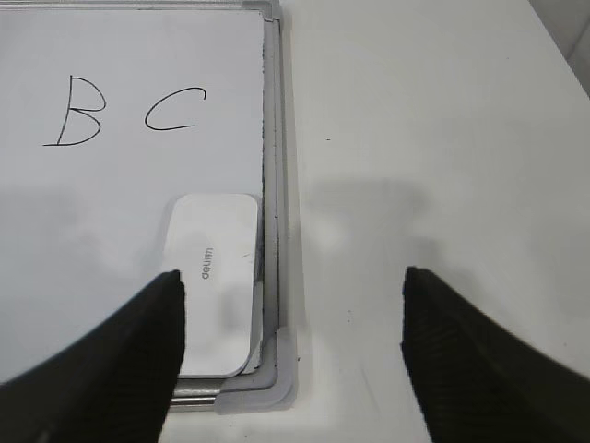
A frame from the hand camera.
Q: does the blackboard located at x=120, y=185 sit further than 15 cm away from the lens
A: Yes.
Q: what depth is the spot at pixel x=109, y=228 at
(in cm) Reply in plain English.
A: Approximately 35.3 cm.
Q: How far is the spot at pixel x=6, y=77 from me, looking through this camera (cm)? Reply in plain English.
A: 45.3 cm from the camera.
